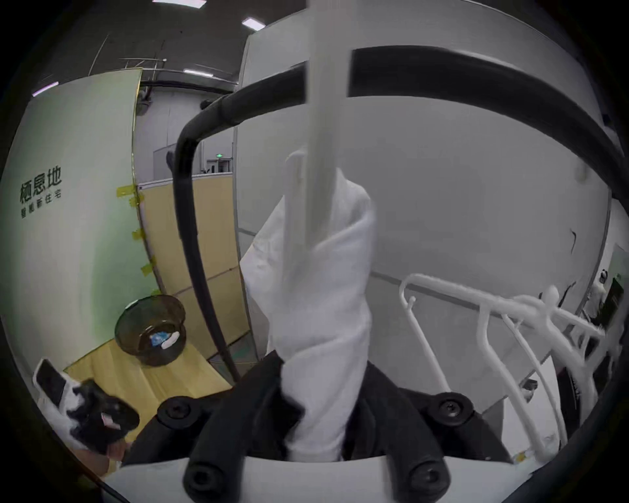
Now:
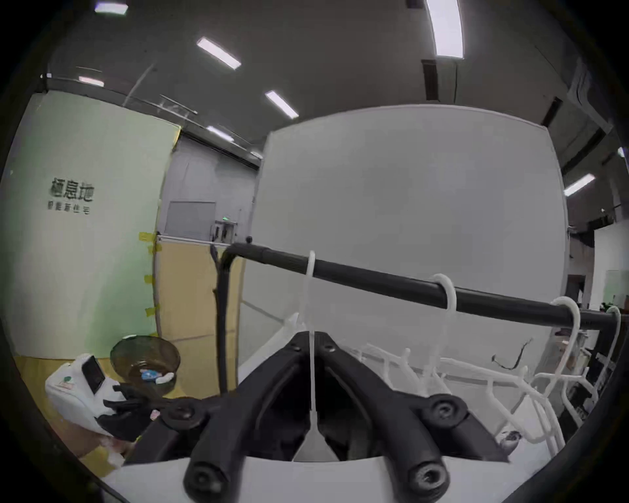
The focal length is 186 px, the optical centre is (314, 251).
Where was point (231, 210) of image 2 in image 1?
[224, 146]
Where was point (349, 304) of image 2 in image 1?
[376, 216]
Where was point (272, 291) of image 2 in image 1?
[272, 211]
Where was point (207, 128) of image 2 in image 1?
[183, 71]
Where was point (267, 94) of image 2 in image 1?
[244, 23]
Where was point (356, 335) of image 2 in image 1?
[386, 258]
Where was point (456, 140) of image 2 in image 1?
out of view
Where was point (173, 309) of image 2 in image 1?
[170, 258]
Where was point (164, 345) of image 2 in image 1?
[169, 301]
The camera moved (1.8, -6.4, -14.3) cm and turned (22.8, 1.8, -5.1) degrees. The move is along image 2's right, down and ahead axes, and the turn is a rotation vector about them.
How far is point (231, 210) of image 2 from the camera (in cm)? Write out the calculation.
In image 1: (224, 146)
Lens distortion: too large to triangulate
Estimated depth ≈ 580.3 cm
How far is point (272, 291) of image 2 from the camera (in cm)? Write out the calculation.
In image 1: (272, 211)
Lens distortion: small
Corrected for the turn = (272, 211) rotated by (-22.8, -1.8, 5.1) degrees = (267, 282)
Disparity in y = 282 - 291 = -9 px, too small to triangulate
Estimated depth ≈ 69.2 cm
